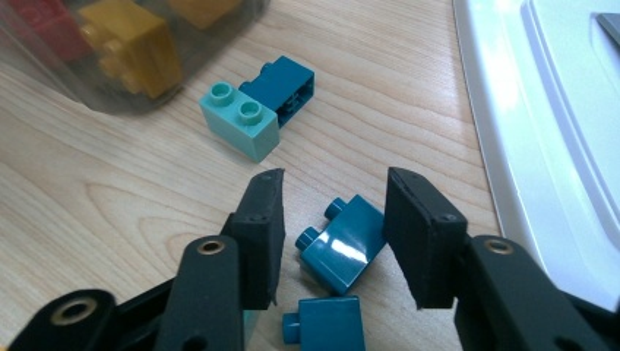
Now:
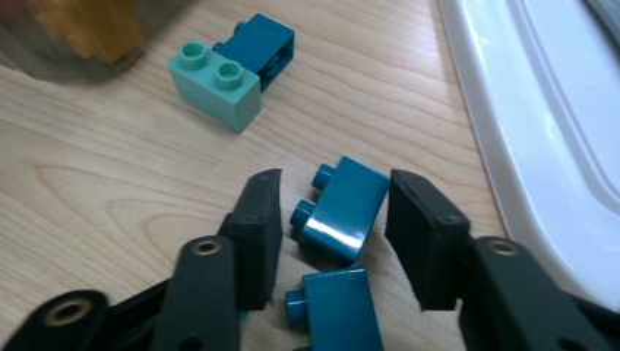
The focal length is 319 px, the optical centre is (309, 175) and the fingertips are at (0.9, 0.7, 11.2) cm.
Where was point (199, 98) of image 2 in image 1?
[224, 131]
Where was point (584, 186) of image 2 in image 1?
[594, 216]
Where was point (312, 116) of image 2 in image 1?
[326, 150]
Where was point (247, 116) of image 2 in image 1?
[266, 148]
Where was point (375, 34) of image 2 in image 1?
[393, 73]
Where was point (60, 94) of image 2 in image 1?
[111, 123]
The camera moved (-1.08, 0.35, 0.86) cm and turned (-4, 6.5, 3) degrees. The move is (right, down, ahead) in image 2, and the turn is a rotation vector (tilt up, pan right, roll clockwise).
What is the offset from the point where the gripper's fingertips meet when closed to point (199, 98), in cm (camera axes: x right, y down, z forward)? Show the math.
Match in image 1: (224, 131)
Lens distortion: small
Without the rotation = (224, 131) rotated by (4, -6.5, -3) degrees = (180, 112)
Disparity in x = 180 - 199 = -19 px
Pixels from centre = 180 - 309 = -129 px
Depth = (focal length * move right - pixels from centre * move ahead) / disparity = (319 * (-1.08) - (-129) * 0.86) / (-19) = (-344.52 - (-110.94)) / (-19) = -233.58 / (-19) = 12.3 cm
Right of the camera = (x - centre x) * depth / focal length = (199 - 309) * 12.3 / 319 = -4.2 cm
Down from the camera = (y - centre y) * depth / focal length = (98 - 175) * 12.3 / 319 = -3.0 cm
Offset = (right, down, depth) - fingertips = (-4.2, -3.0, 12.3) - (0.9, 0.7, 11.2) = (-5.1, -3.7, 1.1) cm
Between the fingers? no
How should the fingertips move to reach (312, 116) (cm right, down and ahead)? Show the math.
Match in image 1: (326, 150)
Lens distortion: small
Without the rotation = (326, 150) rotated by (4, -6.5, -3) degrees = (288, 127)
Disparity in x = 288 - 312 = -24 px
Pixels from centre = 288 - 309 = -21 px
Depth = (focal length * move right - pixels from centre * move ahead) / disparity = (319 * (-1.08) - (-21) * 0.86) / (-24) = (-344.52 - (-18.06)) / (-24) = -326.46 / (-24) = 13.6 cm
Right of the camera = (x - centre x) * depth / focal length = (312 - 309) * 13.6 / 319 = 0.1 cm
Down from the camera = (y - centre y) * depth / focal length = (116 - 175) * 13.6 / 319 = -2.5 cm
Offset = (right, down, depth) - fingertips = (0.1, -2.5, 13.6) - (0.9, 0.7, 11.2) = (-0.8, -3.2, 2.4) cm
Between the fingers? no
